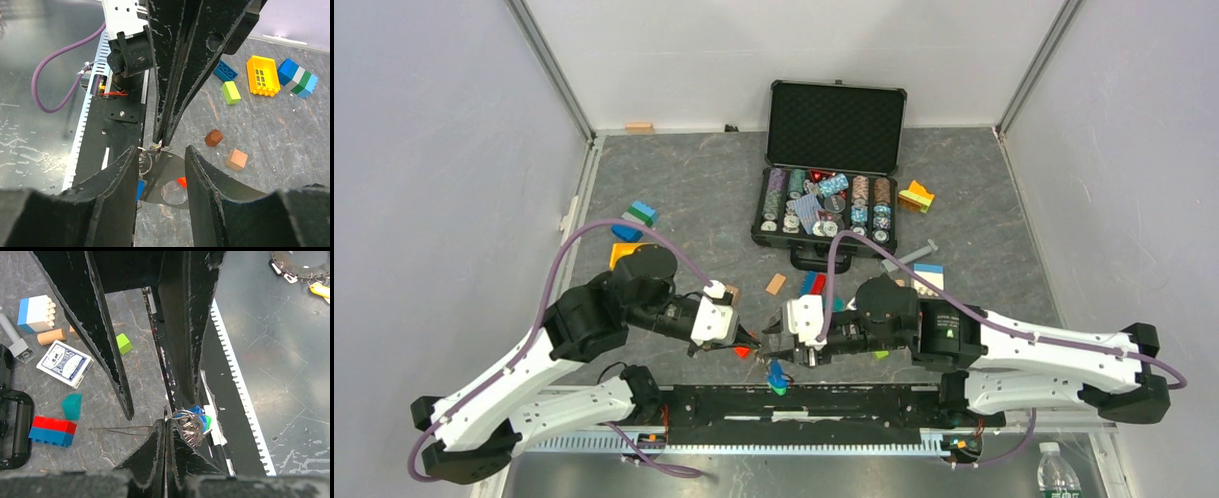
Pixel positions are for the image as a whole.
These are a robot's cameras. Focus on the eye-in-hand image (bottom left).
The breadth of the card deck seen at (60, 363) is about 6.6 centimeters.
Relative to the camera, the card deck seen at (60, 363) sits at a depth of 47.1 centimeters.
